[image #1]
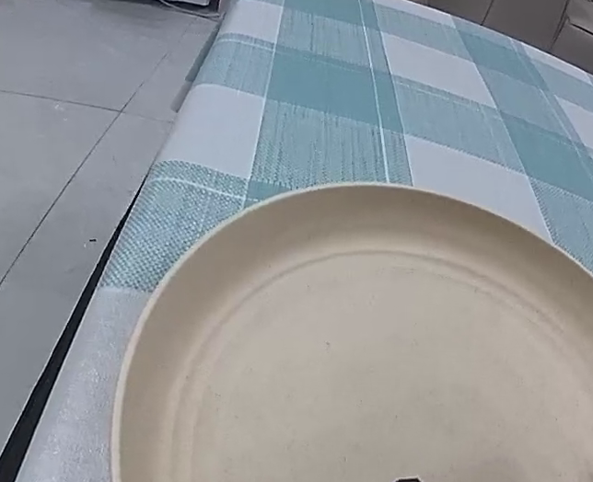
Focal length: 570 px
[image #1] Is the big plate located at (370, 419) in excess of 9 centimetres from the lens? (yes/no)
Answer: Yes
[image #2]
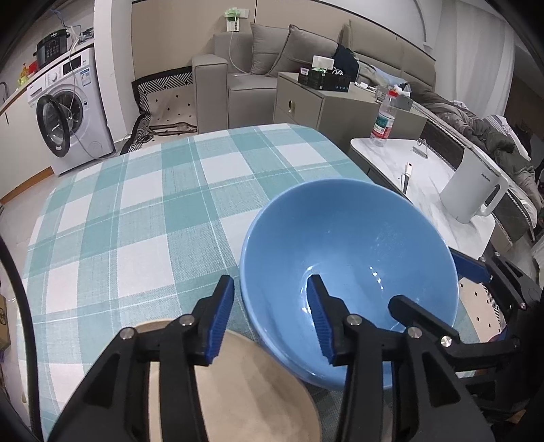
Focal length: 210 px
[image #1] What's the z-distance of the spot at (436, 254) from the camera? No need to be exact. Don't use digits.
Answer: Twenty-one centimetres
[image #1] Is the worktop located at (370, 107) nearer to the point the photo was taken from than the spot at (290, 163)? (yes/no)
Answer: No
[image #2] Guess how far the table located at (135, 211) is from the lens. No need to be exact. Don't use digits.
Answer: Twenty-seven centimetres
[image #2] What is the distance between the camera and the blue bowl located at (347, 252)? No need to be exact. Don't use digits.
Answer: Twenty centimetres
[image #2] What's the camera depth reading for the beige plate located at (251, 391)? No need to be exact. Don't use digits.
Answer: Thirteen centimetres
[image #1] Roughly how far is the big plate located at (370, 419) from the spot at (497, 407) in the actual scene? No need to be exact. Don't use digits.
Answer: Five centimetres
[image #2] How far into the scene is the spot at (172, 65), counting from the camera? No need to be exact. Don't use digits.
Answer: One hundred twenty-three centimetres
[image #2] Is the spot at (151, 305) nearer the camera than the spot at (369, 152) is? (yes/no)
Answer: Yes
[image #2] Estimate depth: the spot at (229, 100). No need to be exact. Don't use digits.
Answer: One hundred three centimetres
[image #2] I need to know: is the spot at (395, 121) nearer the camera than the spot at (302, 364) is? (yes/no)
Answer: No
